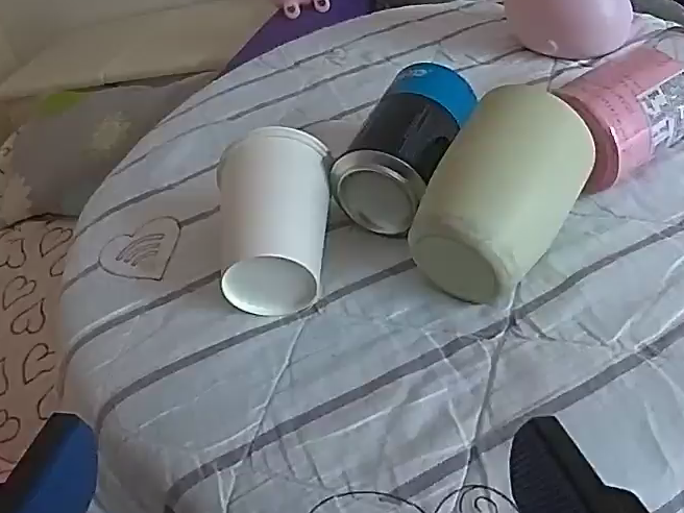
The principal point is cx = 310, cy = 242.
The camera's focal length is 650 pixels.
### What are the coordinates, in millimeters, of the pink-lidded jar in a camera-centered frame with axes x right, y down, z forward?
212, -99, 331

